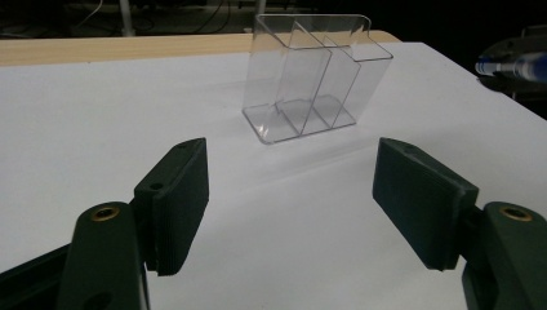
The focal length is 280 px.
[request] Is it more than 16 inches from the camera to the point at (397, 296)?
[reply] No
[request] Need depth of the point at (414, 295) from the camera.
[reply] 20.3 centimetres
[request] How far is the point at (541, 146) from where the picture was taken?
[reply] 38.3 centimetres
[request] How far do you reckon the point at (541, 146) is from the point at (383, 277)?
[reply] 35.0 centimetres
